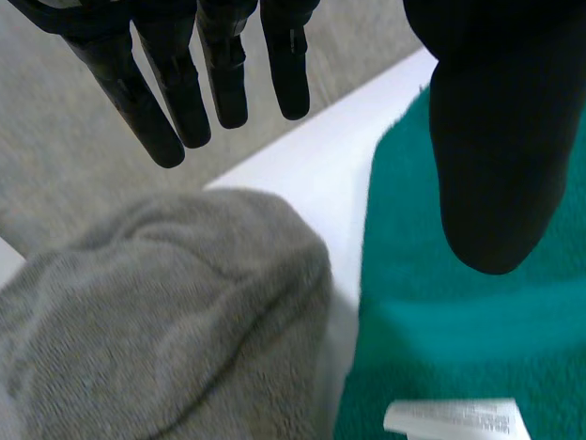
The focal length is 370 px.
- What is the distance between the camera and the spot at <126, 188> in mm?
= 603
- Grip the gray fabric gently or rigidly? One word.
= Gently
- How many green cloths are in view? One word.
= One
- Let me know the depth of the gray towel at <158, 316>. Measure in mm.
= 241
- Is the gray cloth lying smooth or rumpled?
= The gray cloth is rumpled, with raised folds.
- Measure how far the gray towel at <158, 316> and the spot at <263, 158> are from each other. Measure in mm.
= 401
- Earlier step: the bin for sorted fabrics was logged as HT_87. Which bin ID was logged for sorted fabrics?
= The sorted fabrics bin was logged as HT_87.
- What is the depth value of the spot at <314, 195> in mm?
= 407
